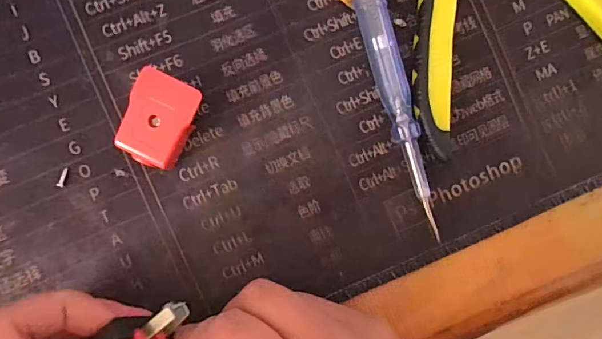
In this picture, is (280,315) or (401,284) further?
(401,284)

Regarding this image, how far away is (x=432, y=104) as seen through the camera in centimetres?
19.7

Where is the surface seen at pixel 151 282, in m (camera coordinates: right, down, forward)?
(-0.069, 0.053, 0.212)

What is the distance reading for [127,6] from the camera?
0.217 metres

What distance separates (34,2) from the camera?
218 millimetres

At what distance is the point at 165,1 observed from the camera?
8.56 inches

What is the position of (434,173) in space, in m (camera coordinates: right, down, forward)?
(0.065, 0.002, 0.211)

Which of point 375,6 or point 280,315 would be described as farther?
point 375,6

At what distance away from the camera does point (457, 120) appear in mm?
210

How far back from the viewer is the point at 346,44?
211 millimetres

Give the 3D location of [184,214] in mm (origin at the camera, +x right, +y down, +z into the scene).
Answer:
(-54, 21, 212)

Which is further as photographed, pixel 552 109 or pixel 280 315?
pixel 552 109

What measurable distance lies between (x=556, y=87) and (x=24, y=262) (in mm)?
267

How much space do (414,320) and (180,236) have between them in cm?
12.0

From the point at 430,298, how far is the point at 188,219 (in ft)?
0.405

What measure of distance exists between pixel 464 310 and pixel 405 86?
11.4cm

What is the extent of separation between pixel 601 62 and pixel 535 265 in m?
0.107

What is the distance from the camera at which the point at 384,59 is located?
0.200 meters

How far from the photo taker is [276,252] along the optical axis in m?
0.212

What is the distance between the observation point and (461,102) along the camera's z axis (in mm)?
210

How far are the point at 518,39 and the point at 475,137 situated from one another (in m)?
0.053
